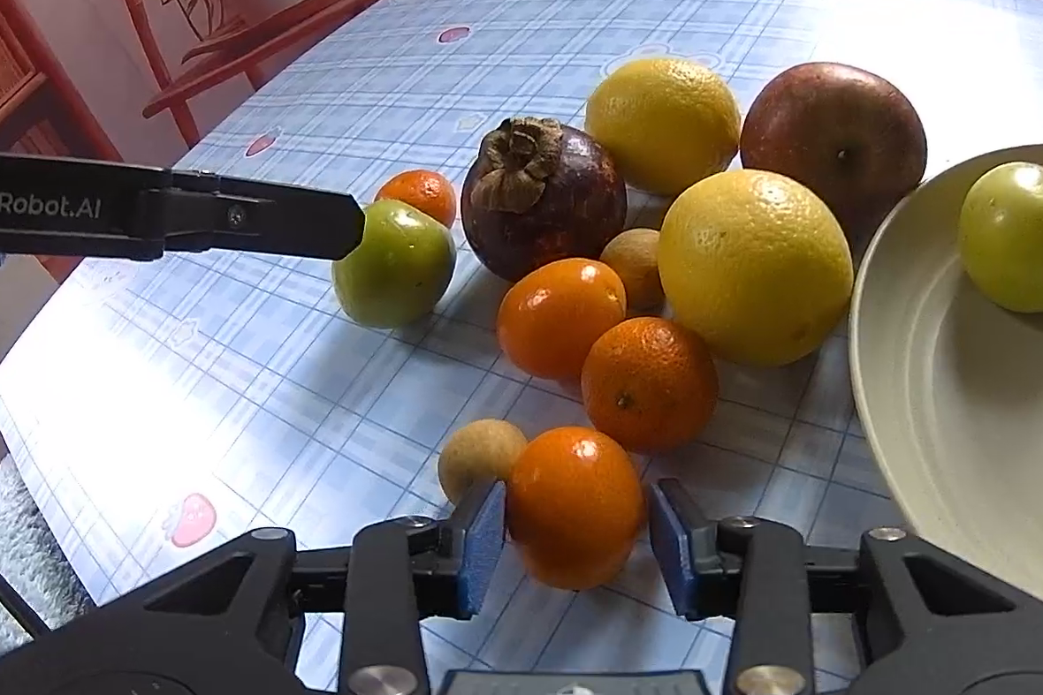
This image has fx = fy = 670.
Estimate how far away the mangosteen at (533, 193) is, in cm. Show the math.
Physical span ≈ 5.9 cm
Edge pixels: (460, 214), (619, 170)
Span in pixels = sqrt((619 - 460)^2 + (214 - 170)^2) = 165 px
Distance = focal length * physical span / span in pixels = 670 * 5.9 / 165 = 24.0 cm
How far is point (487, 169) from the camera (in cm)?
22.4
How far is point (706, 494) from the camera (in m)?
0.184
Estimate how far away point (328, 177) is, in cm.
36.9
